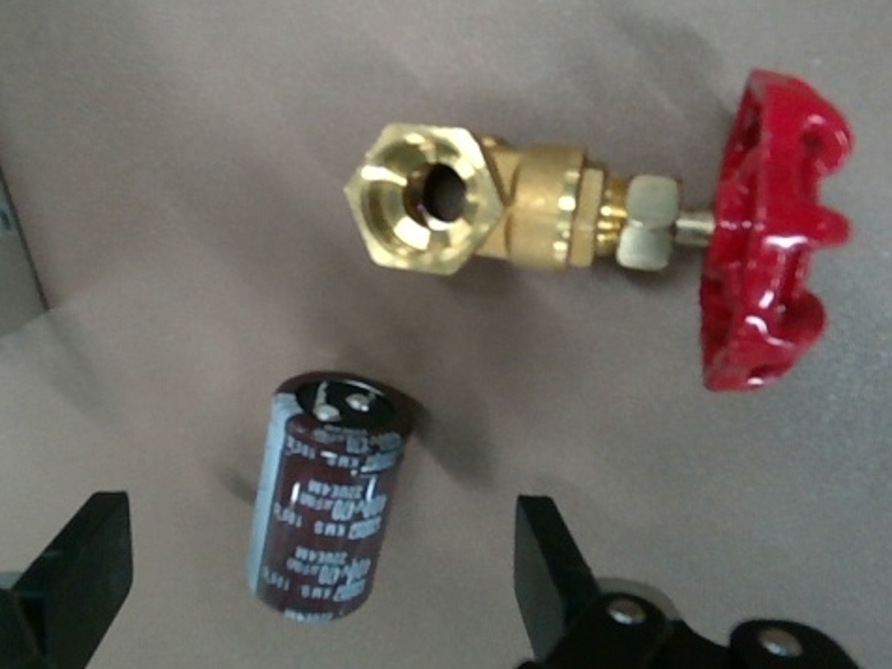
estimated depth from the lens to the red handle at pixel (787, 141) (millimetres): 101
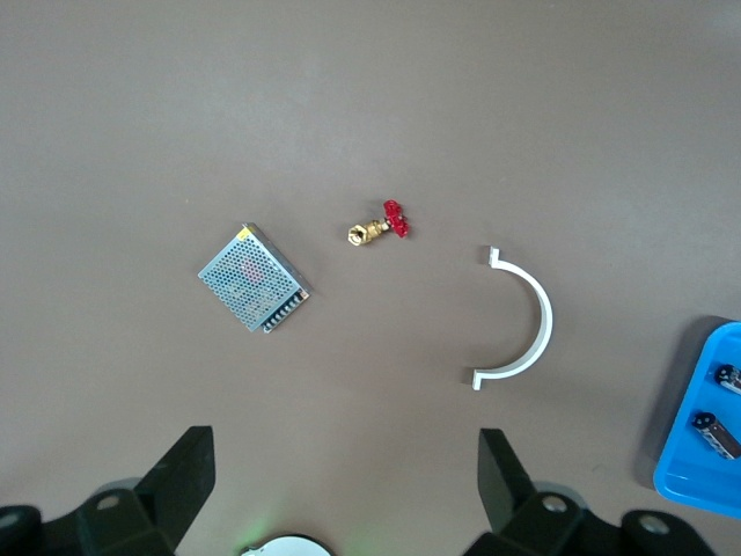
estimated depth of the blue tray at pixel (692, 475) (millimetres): 637
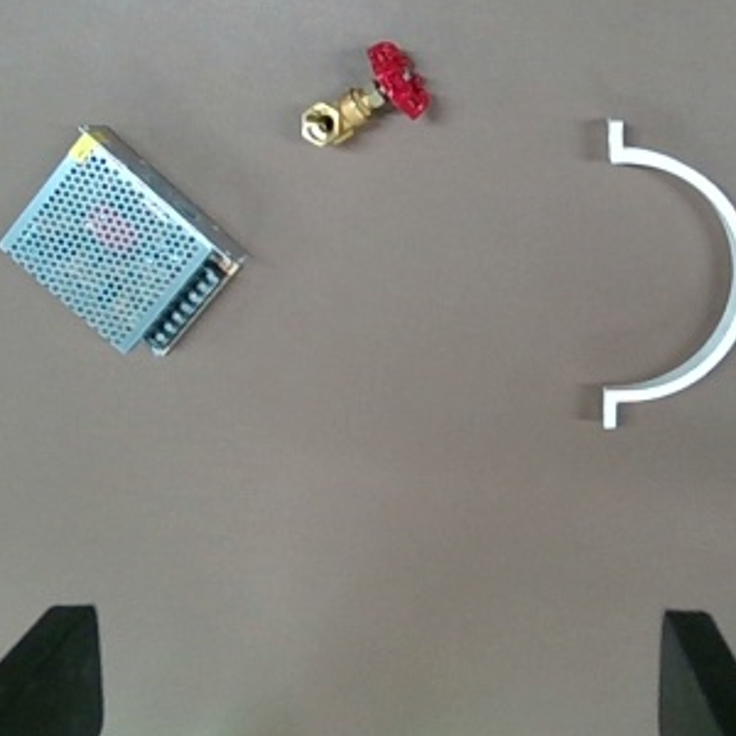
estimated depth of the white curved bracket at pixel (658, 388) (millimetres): 614
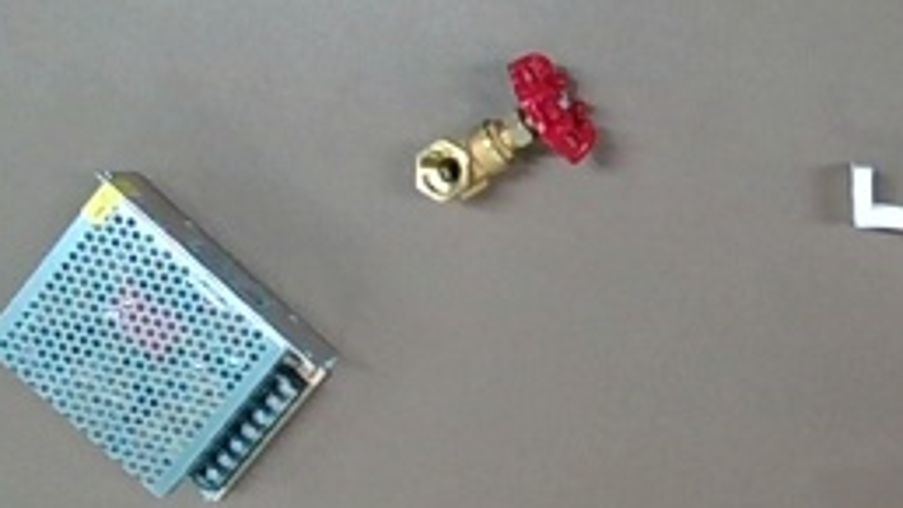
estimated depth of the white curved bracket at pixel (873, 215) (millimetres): 588
